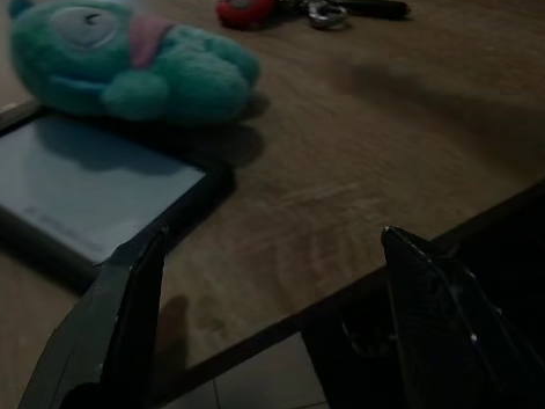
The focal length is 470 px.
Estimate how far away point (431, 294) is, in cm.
8.4
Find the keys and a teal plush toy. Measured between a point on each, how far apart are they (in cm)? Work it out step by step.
Keys: pixel (281, 0), depth ≈ 33.0 cm
Teal plush toy: pixel (131, 60), depth ≈ 17.6 cm
Offset across the image ≈ 11.0 cm
Depth offset = 33.0 - 17.6 = 15.4 cm
Distance = √(offset across the image² + depth offset²) = √(11.0² + 15.4²) = 18.9 cm
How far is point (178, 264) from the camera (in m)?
0.138
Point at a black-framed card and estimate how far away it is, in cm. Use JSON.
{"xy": [67, 188], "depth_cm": 15.9}
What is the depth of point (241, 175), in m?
0.174
